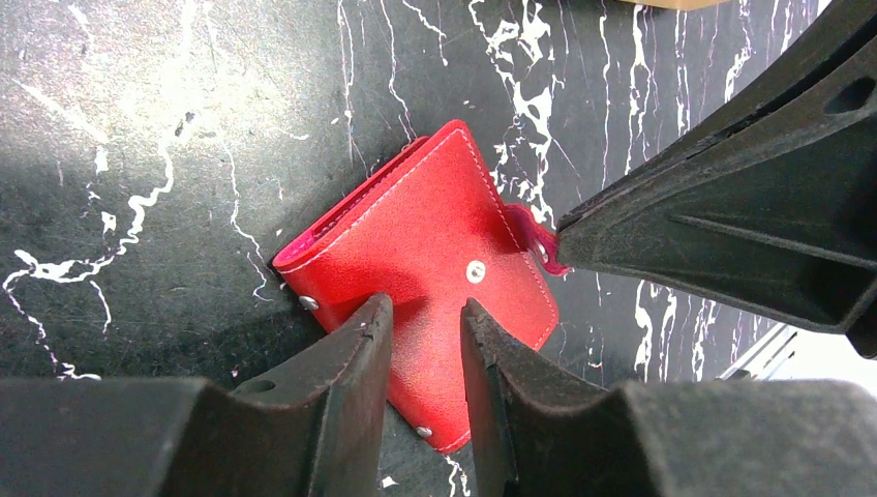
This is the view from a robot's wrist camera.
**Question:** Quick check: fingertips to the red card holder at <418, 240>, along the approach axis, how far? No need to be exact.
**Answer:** 2 cm

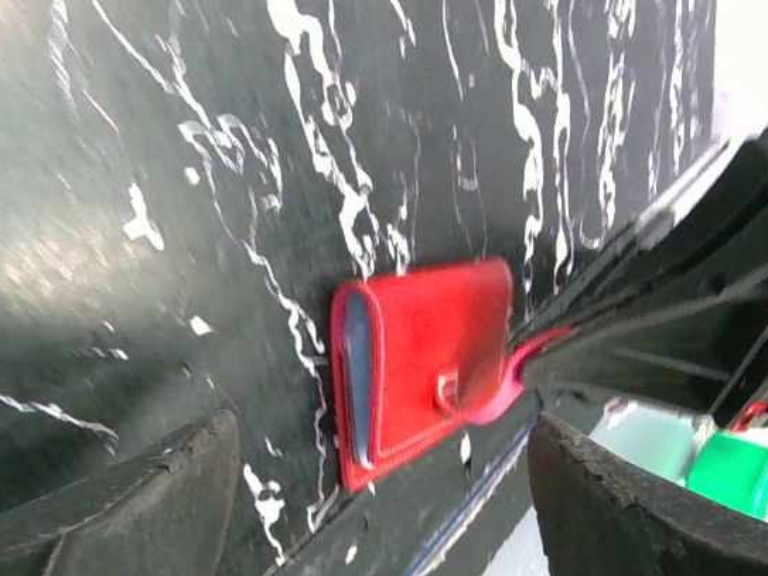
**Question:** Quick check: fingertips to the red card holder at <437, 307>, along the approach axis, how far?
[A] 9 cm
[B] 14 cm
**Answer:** A

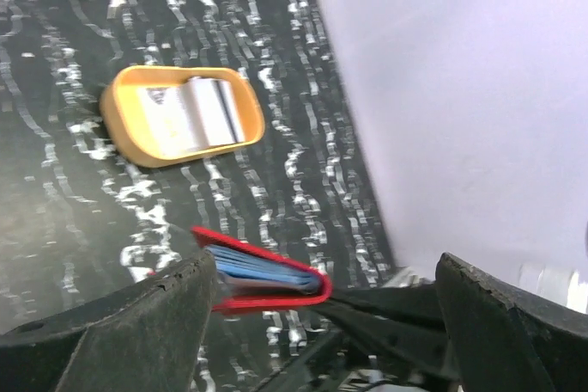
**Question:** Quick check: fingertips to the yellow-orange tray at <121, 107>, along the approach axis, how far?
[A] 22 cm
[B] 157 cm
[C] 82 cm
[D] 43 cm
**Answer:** A

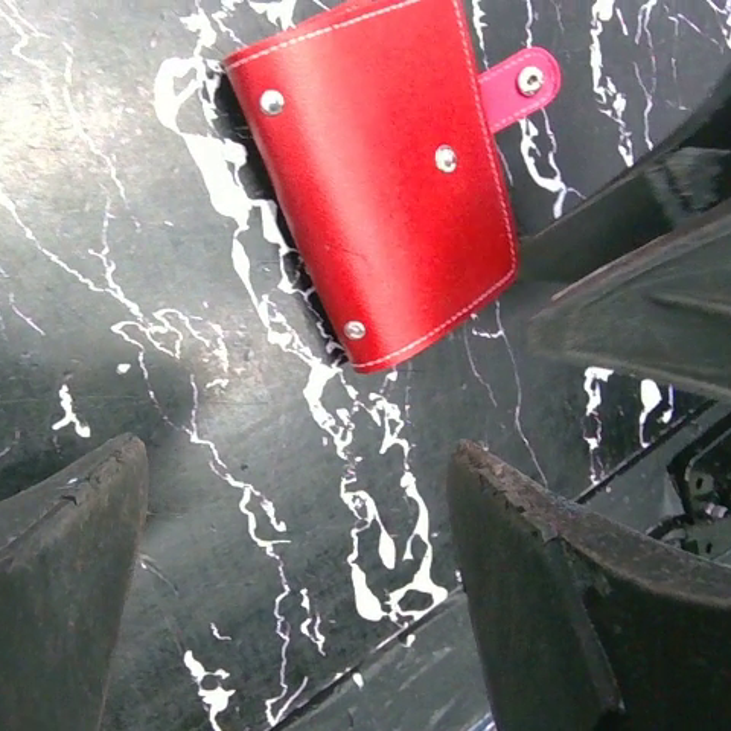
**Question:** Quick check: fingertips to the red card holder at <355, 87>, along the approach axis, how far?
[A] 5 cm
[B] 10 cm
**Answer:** B

